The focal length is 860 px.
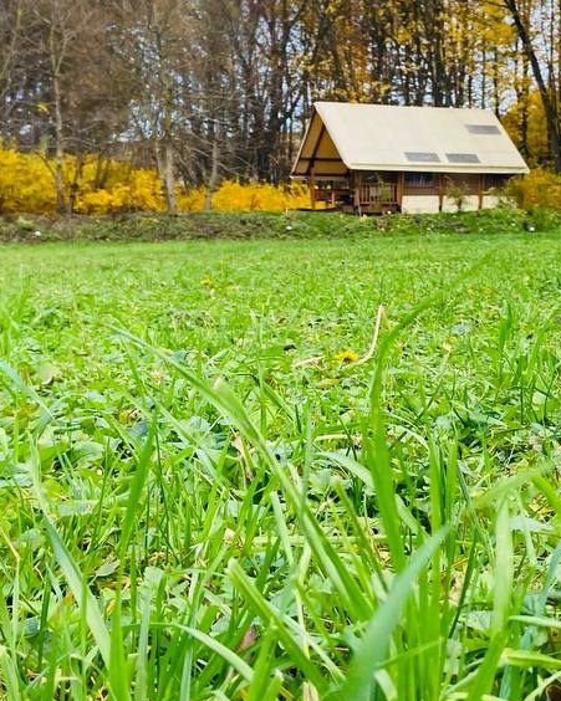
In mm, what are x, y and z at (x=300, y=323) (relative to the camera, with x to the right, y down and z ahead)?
(105, -139, 4243)

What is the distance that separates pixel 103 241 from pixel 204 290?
60.8 ft

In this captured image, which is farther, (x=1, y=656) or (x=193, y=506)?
(x=193, y=506)

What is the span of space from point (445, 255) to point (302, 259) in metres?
1.89

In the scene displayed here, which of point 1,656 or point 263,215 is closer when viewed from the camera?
point 1,656

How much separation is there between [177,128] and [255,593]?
3483cm

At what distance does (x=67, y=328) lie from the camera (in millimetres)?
4440

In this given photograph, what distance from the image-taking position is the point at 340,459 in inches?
48.2

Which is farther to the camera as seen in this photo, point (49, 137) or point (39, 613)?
point (49, 137)

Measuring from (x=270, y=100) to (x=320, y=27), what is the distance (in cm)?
412

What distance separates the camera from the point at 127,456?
2109mm

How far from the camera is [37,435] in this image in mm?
1884

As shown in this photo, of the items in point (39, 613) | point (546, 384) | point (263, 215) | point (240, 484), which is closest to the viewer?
point (39, 613)

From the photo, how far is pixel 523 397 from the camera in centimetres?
221

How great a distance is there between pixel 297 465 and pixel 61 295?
17.1 feet

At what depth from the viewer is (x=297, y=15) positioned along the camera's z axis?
1534 inches

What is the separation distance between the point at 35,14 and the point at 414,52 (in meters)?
16.5

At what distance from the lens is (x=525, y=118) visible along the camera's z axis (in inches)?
1394

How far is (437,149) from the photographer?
2911 centimetres

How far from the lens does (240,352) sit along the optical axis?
10.6 feet

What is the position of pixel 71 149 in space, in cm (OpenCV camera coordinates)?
(-839, -825, 3568)

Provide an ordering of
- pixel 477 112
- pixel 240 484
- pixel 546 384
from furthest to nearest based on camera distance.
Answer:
pixel 477 112
pixel 546 384
pixel 240 484

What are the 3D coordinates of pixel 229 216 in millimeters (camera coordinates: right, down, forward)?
(-1522, -4152, 26553)
